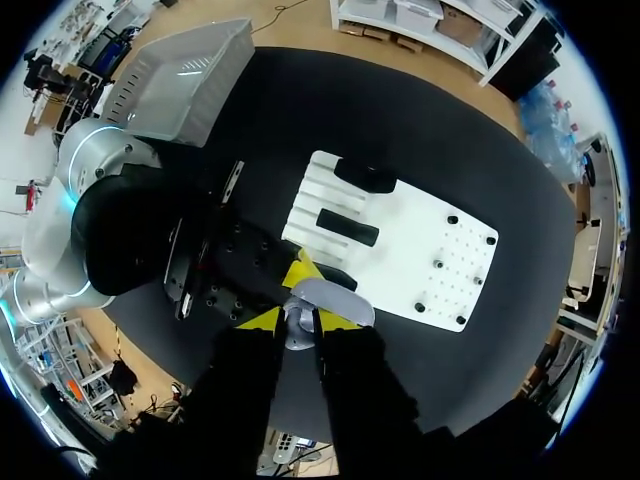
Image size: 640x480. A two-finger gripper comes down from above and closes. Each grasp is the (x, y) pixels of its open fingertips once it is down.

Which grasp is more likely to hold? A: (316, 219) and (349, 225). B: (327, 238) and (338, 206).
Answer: B

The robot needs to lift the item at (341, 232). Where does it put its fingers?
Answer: [[339, 244], [352, 210]]

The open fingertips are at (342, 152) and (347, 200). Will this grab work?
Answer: Yes

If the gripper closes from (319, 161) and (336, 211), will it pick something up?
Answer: No

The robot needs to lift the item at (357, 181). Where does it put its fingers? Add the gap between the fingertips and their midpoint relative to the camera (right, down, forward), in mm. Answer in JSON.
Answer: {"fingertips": [[356, 199], [368, 162]], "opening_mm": 47, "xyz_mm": [64, -61, 235]}

